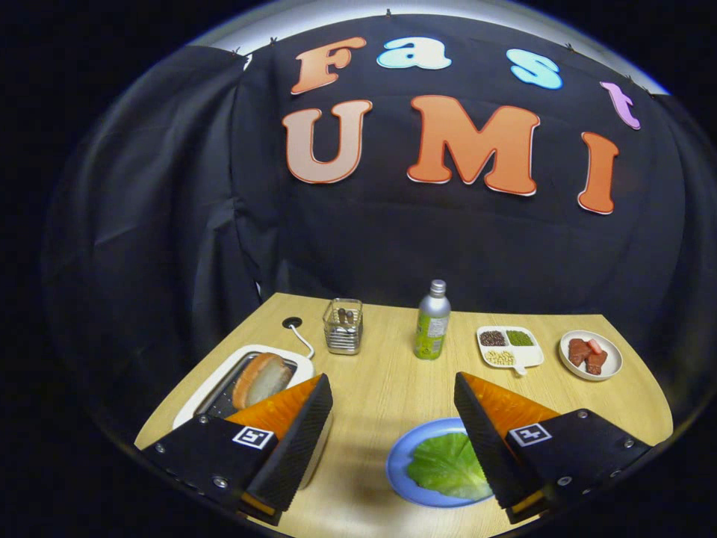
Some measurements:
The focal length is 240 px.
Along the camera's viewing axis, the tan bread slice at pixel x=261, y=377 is 18.6 centimetres out.
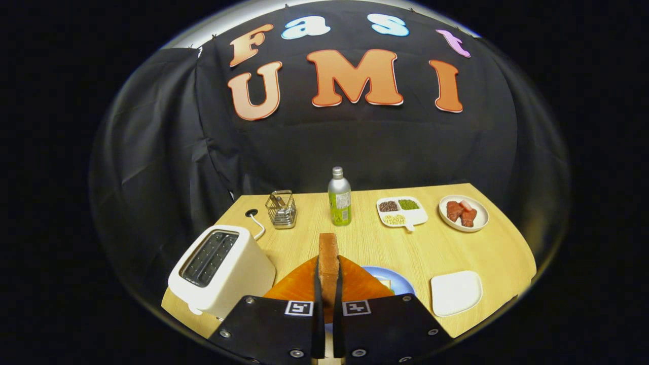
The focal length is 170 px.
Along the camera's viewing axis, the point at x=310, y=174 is 77.7 centimetres out.
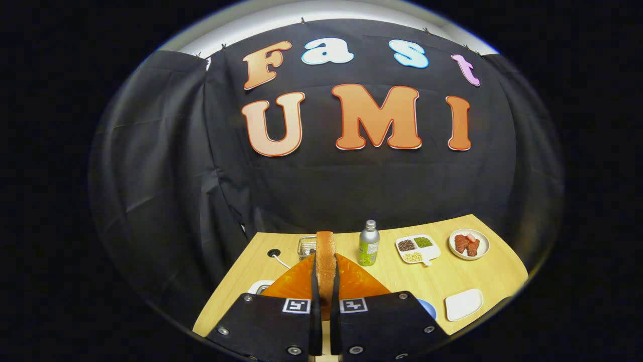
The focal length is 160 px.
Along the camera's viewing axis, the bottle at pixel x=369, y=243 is 43.5 centimetres out.
